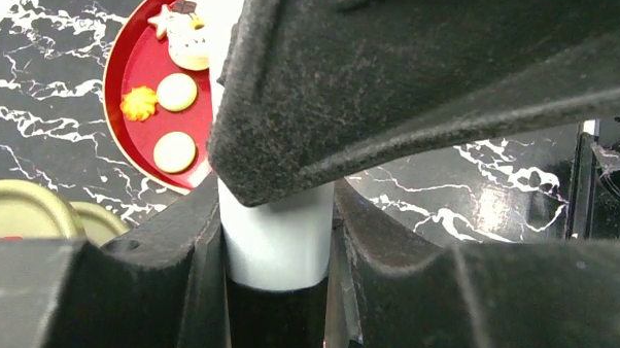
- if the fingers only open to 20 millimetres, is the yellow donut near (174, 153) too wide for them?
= Yep.
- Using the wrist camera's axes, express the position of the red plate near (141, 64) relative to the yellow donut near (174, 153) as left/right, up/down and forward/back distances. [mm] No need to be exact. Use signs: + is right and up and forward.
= (-55, 100, 63)
